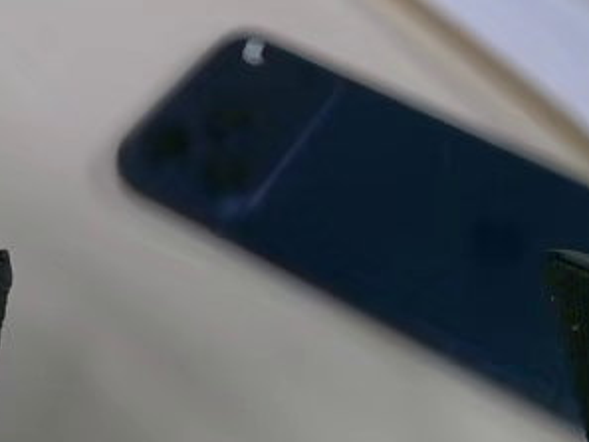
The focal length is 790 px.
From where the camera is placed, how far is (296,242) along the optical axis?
7.98 inches

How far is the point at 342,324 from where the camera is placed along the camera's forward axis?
0.637ft

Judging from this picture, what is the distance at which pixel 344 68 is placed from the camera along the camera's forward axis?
9.89 inches

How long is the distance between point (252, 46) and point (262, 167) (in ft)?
0.164

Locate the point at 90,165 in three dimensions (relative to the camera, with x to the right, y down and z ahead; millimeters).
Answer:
(-56, -15, 211)

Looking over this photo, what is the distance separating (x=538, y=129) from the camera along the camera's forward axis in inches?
9.78

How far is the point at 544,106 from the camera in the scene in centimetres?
25.6

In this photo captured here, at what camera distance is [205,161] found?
8.39 inches

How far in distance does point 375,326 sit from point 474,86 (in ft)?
0.326

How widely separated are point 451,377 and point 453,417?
1.2cm

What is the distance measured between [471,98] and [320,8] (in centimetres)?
6.0

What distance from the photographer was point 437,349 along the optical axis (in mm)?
191

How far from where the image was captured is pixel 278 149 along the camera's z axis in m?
0.220

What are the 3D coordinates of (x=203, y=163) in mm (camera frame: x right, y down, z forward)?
(-25, -16, 213)

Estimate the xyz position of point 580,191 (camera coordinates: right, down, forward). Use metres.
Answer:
(0.080, -0.008, 0.230)

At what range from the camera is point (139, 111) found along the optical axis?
0.742ft
